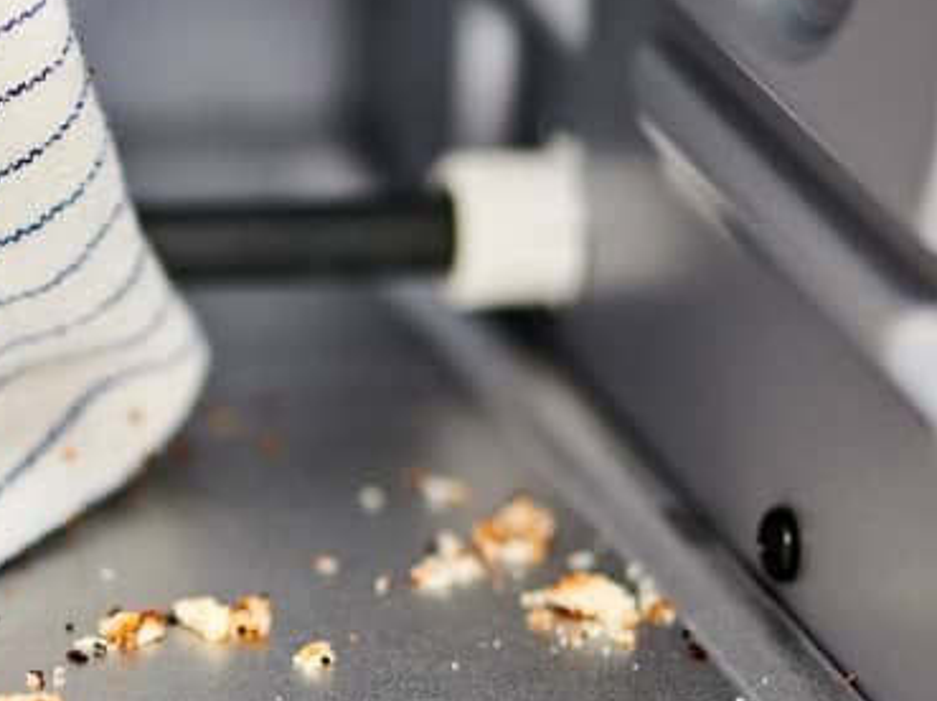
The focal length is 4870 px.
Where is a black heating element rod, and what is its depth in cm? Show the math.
Pixel: (305, 237)
Opposite edges: (151, 240), (455, 234)
Apparent size = √((455 - 151)² + (240 - 234)²) = 304 px
True size ≈ 6.1 cm
Distance from the camera = focal length · true size / apparent size = 4870 · 6.1 / 304 = 97.7 cm
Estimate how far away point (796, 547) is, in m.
0.883
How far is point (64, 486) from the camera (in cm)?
90.6
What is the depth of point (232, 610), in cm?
88.0
